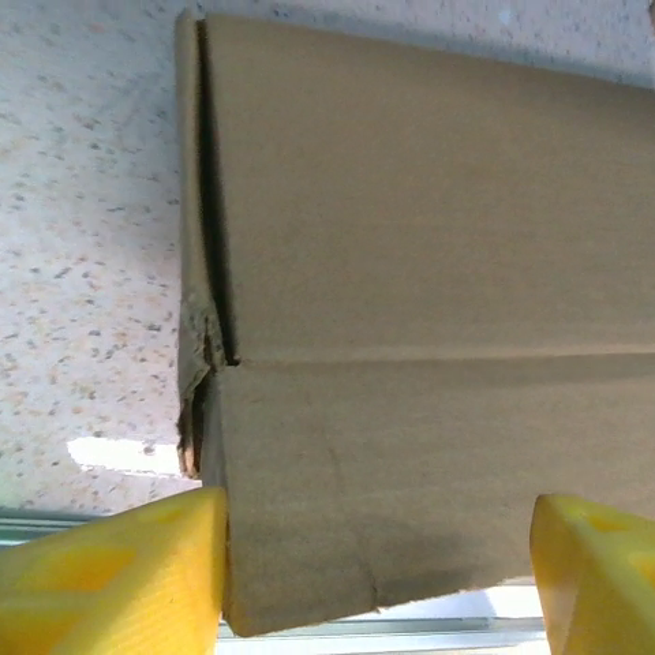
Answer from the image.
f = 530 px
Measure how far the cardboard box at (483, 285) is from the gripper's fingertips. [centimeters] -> 7.7
